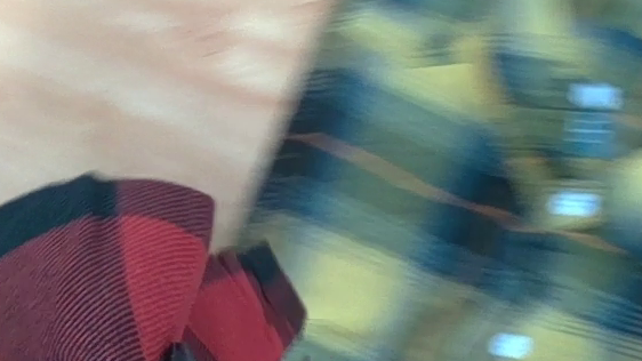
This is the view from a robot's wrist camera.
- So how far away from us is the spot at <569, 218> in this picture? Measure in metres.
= 0.390
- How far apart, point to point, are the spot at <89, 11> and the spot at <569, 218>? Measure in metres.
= 0.263
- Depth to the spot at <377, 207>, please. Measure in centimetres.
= 37.2
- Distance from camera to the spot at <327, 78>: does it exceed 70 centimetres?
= no
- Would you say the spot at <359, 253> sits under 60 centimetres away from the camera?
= yes
